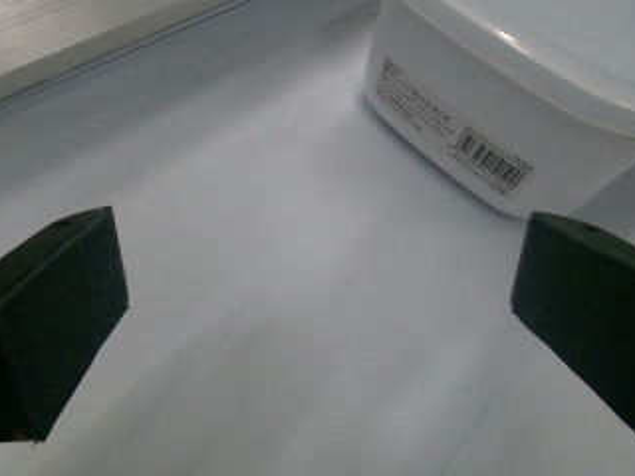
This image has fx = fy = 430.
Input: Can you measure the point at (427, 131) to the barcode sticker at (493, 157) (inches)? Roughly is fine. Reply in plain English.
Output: Close to 1 inch.
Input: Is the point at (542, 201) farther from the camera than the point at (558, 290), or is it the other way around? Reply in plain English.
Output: The point at (542, 201) sits farther back.
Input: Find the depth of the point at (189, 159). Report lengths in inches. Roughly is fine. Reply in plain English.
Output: Roughly 7 inches from the viewpoint.
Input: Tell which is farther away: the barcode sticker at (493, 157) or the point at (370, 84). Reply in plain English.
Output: Farther: the point at (370, 84)
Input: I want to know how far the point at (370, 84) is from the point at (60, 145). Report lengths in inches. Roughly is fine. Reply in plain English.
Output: It comes to 5 inches.
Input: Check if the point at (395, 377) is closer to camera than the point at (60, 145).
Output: Yes
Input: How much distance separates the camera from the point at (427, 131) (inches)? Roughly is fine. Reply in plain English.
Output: I'd say 7 inches.
